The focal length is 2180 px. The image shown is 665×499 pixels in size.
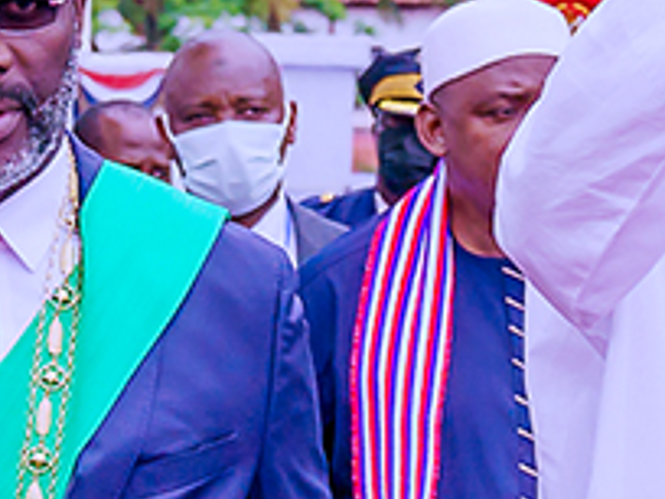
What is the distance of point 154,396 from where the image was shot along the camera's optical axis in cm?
267

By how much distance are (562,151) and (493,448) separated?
172 cm

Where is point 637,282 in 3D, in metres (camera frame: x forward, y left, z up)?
(2.74, -0.38, -0.04)

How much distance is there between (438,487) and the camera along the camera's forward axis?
4.22 metres

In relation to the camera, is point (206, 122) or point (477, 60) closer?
point (477, 60)

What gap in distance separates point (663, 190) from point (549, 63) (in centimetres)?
202

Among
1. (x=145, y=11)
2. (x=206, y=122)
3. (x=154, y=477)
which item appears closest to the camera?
(x=154, y=477)

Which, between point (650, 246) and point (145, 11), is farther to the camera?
point (145, 11)

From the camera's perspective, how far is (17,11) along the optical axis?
2.69m

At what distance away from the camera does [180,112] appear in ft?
22.9

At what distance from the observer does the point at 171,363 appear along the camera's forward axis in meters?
2.69

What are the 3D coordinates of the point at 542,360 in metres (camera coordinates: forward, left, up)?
(3.11, -0.30, -0.16)

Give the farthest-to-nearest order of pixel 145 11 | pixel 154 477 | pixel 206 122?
pixel 145 11 → pixel 206 122 → pixel 154 477

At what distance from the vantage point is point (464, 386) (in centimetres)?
429

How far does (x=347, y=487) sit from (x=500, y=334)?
433 mm

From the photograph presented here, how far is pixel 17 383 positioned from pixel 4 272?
0.19 meters

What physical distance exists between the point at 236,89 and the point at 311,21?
28.6 m

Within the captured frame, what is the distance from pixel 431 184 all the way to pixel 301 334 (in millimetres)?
1916

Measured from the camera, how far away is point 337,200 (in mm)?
7496

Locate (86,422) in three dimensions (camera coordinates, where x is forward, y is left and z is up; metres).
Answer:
(2.63, 0.29, -0.21)

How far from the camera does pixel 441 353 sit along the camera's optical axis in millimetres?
4317

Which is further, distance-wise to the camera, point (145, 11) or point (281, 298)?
point (145, 11)

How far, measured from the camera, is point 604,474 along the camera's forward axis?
2784 millimetres
